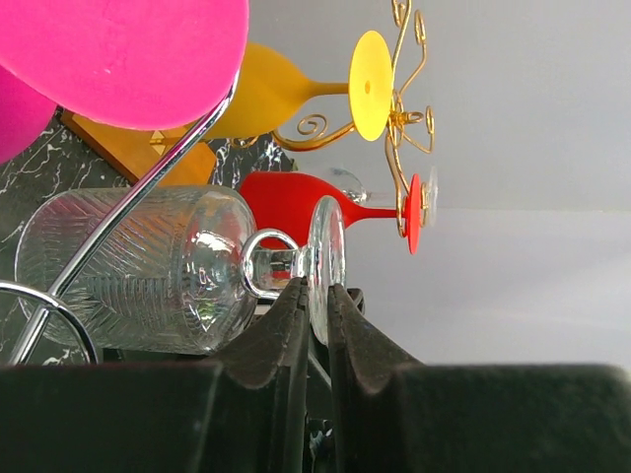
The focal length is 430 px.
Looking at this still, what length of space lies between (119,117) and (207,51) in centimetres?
3.3

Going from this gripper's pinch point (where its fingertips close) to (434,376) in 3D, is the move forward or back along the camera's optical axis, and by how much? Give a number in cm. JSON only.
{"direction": "back", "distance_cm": 11.6}

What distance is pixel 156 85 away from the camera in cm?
9.9

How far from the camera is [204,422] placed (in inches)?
1.26

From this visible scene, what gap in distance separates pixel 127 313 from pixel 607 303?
85.8cm

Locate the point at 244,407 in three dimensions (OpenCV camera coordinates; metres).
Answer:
(-0.007, 0.017, 0.042)

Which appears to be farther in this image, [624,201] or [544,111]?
[624,201]

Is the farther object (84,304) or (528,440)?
(84,304)

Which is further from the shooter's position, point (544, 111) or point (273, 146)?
point (273, 146)

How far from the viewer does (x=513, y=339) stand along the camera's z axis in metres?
0.799

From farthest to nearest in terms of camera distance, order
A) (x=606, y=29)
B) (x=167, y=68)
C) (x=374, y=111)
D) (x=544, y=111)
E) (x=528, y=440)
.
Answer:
(x=544, y=111), (x=606, y=29), (x=374, y=111), (x=167, y=68), (x=528, y=440)

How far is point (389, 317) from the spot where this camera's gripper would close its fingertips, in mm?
787

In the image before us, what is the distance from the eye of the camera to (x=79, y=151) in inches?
18.06

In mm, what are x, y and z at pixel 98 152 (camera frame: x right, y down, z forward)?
(-241, -93, 475)

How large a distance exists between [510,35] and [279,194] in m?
0.456

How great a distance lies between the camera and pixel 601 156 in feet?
2.468

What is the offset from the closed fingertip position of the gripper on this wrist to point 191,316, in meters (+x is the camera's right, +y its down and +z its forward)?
(-0.050, 0.013, 0.022)

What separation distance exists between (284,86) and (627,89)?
0.602m

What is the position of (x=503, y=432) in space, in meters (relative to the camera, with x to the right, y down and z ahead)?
(0.014, 0.014, 0.031)

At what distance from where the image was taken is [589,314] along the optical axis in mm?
770

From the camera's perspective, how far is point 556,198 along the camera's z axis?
870 mm

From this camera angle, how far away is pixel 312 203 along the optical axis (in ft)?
1.313

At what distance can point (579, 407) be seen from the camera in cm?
3.2

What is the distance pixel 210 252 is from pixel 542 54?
2.144ft

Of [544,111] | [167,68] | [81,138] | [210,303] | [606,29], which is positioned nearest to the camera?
[167,68]

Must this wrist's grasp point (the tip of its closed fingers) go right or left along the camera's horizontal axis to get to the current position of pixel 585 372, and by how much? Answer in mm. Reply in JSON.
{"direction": "right", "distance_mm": 21}

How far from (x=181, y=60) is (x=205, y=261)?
0.083 metres
